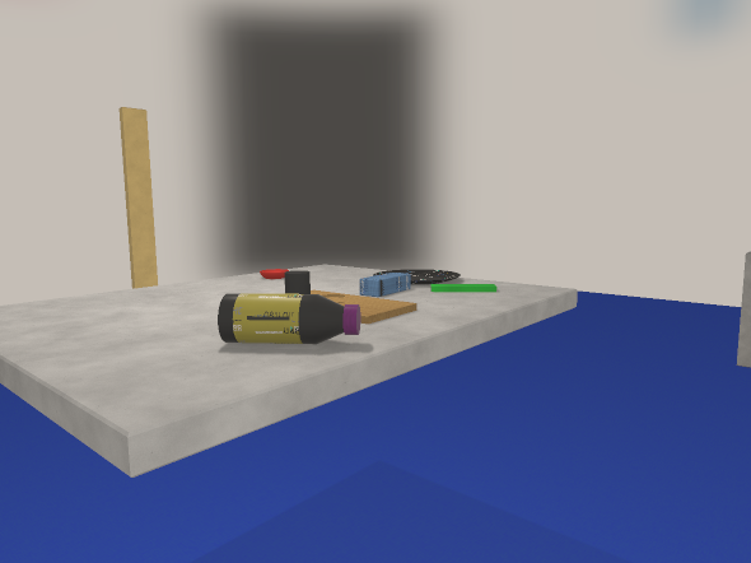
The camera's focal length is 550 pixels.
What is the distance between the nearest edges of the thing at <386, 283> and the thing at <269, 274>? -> 22 cm
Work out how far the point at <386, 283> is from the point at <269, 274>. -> 27 cm
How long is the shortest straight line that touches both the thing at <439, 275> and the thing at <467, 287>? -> 2 cm
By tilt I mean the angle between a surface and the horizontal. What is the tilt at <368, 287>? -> 89 degrees
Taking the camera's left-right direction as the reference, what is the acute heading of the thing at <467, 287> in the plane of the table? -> 5 degrees
